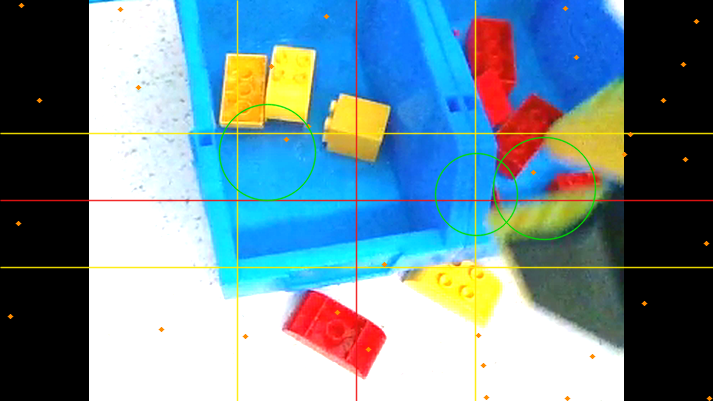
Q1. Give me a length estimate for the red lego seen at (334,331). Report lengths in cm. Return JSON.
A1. {"estimate_cm": 6.1}

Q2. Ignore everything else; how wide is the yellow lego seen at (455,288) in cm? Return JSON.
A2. {"estimate_cm": 3.5}

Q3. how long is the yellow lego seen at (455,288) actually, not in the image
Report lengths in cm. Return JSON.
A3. {"estimate_cm": 5.1}

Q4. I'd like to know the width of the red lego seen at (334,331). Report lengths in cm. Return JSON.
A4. {"estimate_cm": 3.5}

